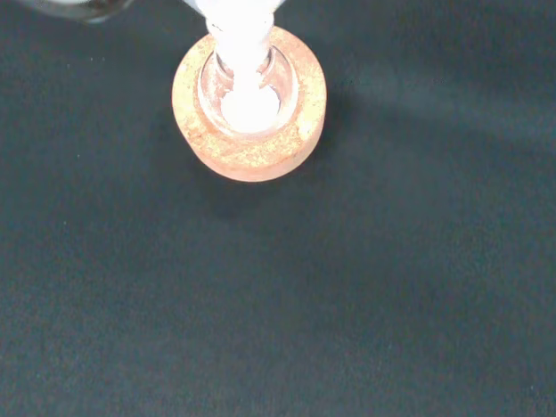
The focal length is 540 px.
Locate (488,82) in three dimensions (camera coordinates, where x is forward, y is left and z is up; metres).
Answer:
(0.308, -0.118, 0.071)

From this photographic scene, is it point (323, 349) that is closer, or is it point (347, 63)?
point (323, 349)

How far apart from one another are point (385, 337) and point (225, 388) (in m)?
0.086

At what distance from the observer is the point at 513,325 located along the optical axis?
283 millimetres

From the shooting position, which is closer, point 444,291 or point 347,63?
point 444,291

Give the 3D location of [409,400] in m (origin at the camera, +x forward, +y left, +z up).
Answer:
(0.277, -0.066, -0.097)

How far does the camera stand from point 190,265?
29.1 centimetres

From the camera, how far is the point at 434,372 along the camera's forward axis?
27.9 centimetres

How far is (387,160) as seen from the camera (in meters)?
0.300

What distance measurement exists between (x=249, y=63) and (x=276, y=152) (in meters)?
0.051

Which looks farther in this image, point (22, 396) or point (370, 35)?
point (370, 35)

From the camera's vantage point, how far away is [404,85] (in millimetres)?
308

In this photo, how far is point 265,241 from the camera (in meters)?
0.293

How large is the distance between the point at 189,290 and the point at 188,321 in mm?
16

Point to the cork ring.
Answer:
(250,104)

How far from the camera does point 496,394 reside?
277mm

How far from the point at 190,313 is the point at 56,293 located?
0.071m

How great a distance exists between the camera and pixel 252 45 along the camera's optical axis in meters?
0.223
